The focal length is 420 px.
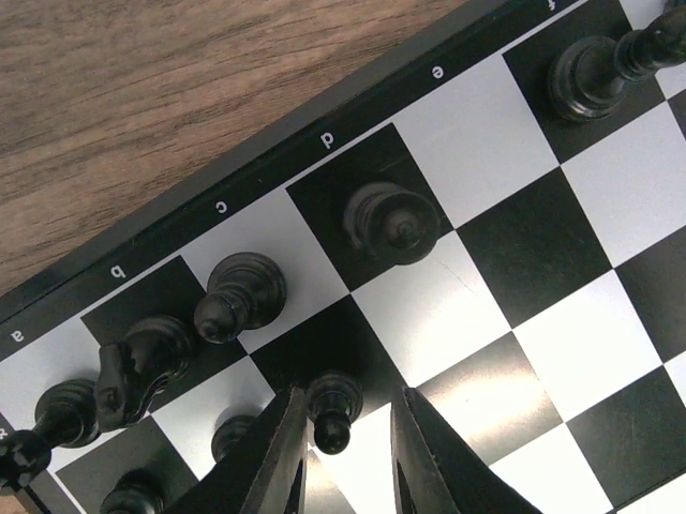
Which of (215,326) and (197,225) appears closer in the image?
(215,326)

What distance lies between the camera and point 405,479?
81 millimetres

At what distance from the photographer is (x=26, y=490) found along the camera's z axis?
0.113 meters

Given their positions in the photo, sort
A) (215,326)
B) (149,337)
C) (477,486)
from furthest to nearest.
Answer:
(149,337) > (215,326) > (477,486)

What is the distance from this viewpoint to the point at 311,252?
0.108 m

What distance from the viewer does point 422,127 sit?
0.105 metres

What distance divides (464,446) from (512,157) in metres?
0.073

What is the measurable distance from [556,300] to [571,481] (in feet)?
0.177

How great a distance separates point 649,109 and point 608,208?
27 mm

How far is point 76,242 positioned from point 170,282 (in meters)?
0.039

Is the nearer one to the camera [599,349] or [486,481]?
[486,481]

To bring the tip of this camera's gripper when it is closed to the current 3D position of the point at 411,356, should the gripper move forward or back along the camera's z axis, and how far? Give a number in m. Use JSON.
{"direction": "forward", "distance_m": 0.017}

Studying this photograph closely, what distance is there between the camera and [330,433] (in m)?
0.093

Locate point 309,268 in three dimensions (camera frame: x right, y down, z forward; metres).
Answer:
(-0.010, 0.002, 0.108)

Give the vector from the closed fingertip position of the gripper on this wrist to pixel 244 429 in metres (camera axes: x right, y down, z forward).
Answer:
(-0.027, 0.010, 0.014)

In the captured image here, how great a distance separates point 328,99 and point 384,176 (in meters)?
0.023

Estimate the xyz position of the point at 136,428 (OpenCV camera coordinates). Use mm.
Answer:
(-57, 46, 113)

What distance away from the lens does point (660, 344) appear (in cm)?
11.5

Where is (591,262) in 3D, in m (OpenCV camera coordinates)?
(0.065, 0.001, 0.111)

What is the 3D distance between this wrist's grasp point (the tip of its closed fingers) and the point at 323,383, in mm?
18

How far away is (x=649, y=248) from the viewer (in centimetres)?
11.1

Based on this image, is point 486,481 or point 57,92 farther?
point 57,92

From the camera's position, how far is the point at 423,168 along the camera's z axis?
4.18 inches

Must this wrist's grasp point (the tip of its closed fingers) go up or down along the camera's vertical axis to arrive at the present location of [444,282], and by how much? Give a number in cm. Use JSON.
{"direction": "up", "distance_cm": 2.9}

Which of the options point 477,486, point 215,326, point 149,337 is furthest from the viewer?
point 149,337

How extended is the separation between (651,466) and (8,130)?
0.207m

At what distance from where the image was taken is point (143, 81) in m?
0.117
